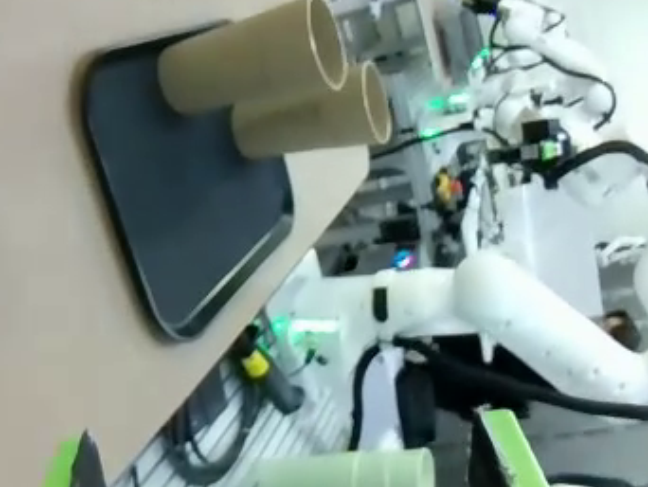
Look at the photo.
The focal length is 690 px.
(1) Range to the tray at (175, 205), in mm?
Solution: about 617 millimetres
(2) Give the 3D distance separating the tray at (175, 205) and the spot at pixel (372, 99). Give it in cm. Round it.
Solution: about 26 centimetres
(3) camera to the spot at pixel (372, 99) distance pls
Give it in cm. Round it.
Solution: about 75 centimetres
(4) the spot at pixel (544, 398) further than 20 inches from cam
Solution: yes
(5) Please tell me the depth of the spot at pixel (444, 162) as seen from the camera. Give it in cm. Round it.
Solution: about 265 centimetres
